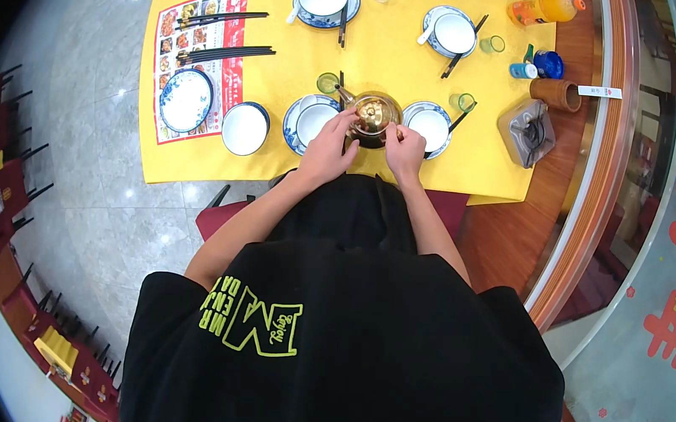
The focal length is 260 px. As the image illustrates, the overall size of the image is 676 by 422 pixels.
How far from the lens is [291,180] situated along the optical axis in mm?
439

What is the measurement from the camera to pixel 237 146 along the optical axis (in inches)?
21.36

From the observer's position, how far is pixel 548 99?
0.540 meters

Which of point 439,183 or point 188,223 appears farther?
point 188,223

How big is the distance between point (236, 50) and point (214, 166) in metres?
0.325

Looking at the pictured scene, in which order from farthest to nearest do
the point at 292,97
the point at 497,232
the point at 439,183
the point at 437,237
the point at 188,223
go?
the point at 188,223, the point at 497,232, the point at 439,183, the point at 292,97, the point at 437,237

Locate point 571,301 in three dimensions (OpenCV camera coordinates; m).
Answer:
(1.198, 0.448, 0.868)

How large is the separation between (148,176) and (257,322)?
2.333ft

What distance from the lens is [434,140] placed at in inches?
24.92

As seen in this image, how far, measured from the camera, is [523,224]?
77.1cm

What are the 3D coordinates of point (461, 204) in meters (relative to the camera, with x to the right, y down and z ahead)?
(0.551, -0.038, 1.075)

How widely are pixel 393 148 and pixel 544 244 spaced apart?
2.171 feet

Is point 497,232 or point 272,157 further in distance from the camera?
point 497,232

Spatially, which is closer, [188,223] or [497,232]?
[497,232]

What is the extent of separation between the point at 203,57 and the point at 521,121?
35.31 inches

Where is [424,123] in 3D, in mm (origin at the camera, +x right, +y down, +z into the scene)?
(215, -227, 608)

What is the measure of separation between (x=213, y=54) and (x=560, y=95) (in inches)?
37.51

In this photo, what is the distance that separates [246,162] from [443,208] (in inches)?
28.74

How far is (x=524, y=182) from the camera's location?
0.743 meters

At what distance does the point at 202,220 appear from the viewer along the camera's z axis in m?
1.083

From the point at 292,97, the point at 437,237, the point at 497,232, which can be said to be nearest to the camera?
the point at 437,237

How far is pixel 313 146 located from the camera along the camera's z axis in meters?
0.483

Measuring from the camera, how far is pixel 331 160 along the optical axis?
18.10 inches
